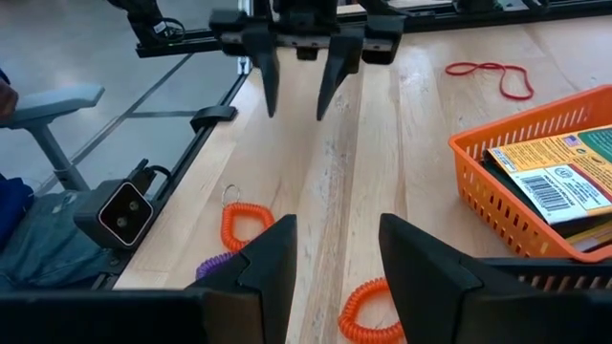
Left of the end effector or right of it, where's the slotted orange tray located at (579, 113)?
right
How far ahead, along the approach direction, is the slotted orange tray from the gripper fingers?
0.162m
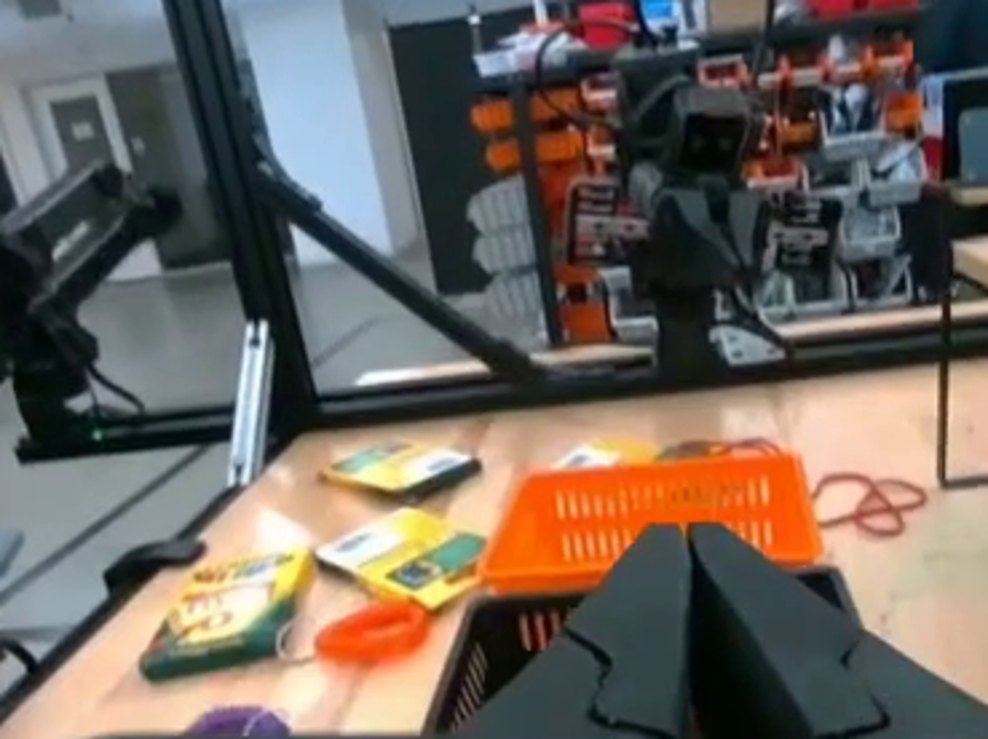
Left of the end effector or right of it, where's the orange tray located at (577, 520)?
left
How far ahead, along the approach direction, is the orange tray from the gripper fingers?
0.332m
